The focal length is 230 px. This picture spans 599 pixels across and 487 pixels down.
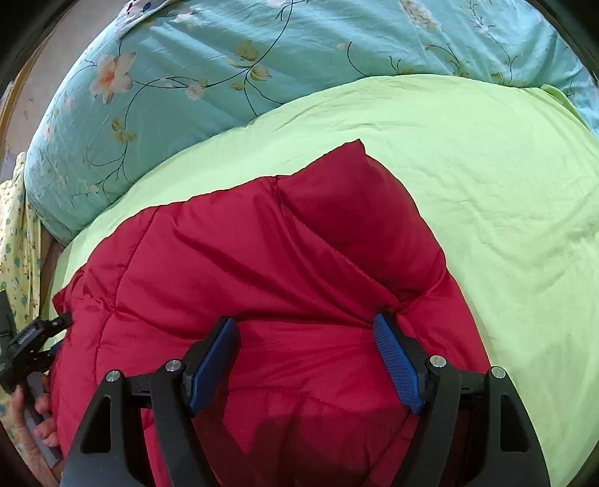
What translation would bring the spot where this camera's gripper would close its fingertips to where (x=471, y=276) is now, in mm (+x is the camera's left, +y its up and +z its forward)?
(-117, 22, 1)

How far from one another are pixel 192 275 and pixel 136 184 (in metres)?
0.415

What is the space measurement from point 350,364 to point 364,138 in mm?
240

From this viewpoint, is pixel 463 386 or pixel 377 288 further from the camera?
pixel 377 288

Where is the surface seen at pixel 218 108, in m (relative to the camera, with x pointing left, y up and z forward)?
(0.142, 0.247, 0.311)

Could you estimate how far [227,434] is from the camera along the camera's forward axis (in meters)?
0.083

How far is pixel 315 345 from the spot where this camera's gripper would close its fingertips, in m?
0.023

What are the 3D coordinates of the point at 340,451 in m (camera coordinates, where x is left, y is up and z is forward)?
(-0.017, -0.088, 0.075)

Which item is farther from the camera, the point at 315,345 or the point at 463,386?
the point at 315,345

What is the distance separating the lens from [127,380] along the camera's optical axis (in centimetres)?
6.1

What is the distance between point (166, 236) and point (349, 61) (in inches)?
14.43

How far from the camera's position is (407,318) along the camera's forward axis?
10.6 cm

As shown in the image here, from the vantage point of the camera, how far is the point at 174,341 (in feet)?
0.365

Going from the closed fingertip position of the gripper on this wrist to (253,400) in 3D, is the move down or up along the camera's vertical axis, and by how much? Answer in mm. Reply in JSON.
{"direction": "down", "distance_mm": 33}

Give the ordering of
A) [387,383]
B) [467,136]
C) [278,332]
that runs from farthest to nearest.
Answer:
1. [467,136]
2. [278,332]
3. [387,383]

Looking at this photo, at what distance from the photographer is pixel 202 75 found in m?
0.255

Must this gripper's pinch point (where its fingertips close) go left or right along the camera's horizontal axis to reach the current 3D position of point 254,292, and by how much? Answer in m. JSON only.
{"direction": "left", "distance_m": 0.025}

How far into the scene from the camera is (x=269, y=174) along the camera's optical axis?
0.860ft

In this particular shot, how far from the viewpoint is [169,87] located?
0.254 m

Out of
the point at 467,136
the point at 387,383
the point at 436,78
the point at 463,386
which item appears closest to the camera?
the point at 463,386

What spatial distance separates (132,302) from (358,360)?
0.456 feet

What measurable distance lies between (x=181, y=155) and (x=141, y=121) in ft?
0.358

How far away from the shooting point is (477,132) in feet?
0.608

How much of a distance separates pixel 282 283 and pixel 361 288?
0.125 ft

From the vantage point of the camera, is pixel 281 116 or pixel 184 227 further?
pixel 281 116

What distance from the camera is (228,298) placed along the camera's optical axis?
114 mm

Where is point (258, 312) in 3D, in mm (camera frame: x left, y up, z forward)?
(23, -29, 113)
